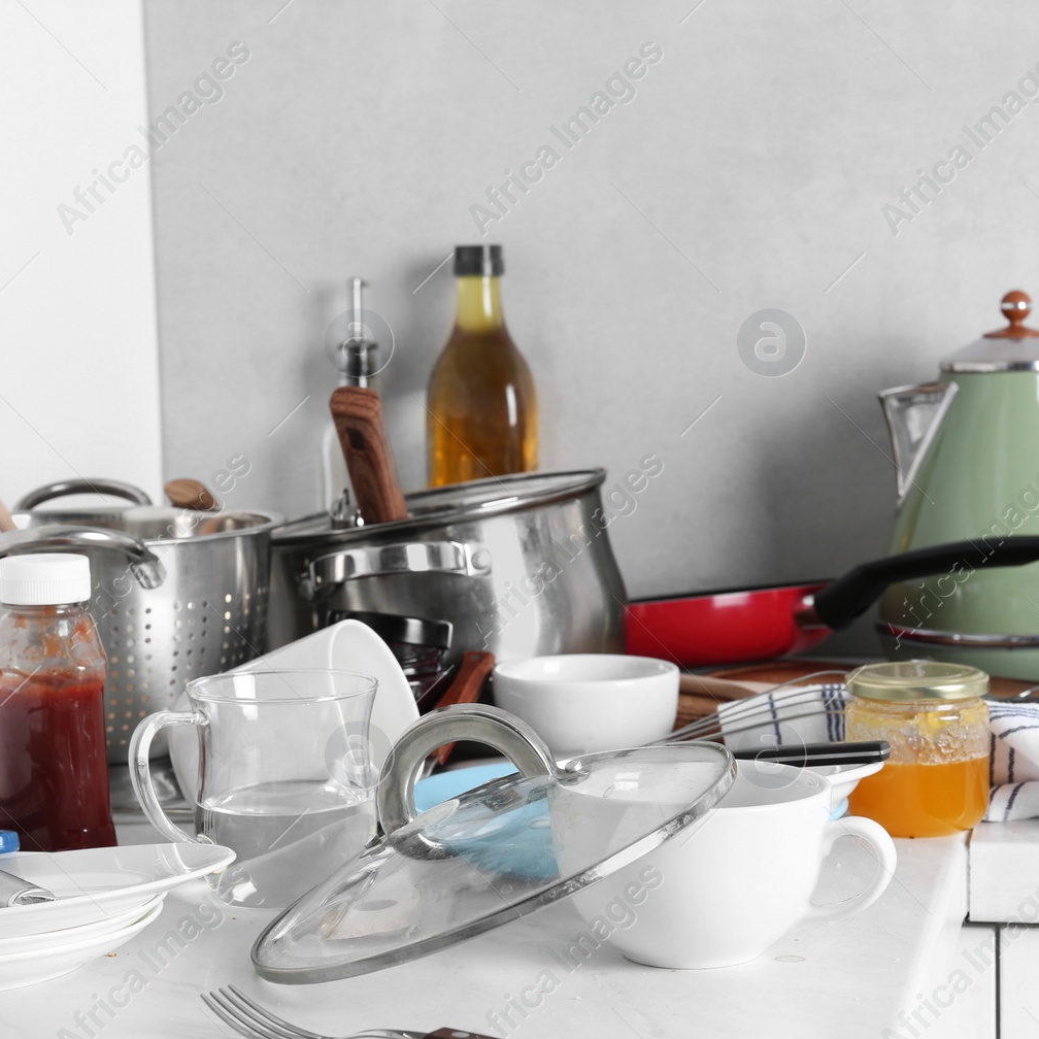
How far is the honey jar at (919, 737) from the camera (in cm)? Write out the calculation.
Opposite edges: (917, 660), (917, 837)
Physical size ≈ 9.8 cm
Size in the image = 837 - 660 = 177 px
Focal length ≈ 1410 px
Depth = focal length · physical size / size in the image = 1410 · 9.8 / 177 = 78.1 cm
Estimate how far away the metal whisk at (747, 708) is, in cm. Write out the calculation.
Opposite edges: (669, 735), (844, 729)
Physical size ≈ 10.9 cm
Size in the image = √((844 - 669)² + (735 - 729)²) = 175 px
Depth = focal length · physical size / size in the image = 1410 · 10.9 / 175 = 87.8 cm
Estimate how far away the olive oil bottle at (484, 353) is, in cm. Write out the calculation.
Opposite edges: (476, 245), (484, 477)
Physical size ≈ 20.8 cm
Size in the image = √((484 - 476)² + (477 - 245)²) = 232 px
Depth = focal length · physical size / size in the image = 1410 · 20.8 / 232 = 126.4 cm
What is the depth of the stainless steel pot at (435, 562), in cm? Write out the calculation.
Opposite edges: (270, 602), (621, 573)
Physical size ≈ 24.3 cm
Size in the image = √((621 - 270)² + (602 - 573)²) = 352 px
Depth = focal length · physical size / size in the image = 1410 · 24.3 / 352 = 97.3 cm
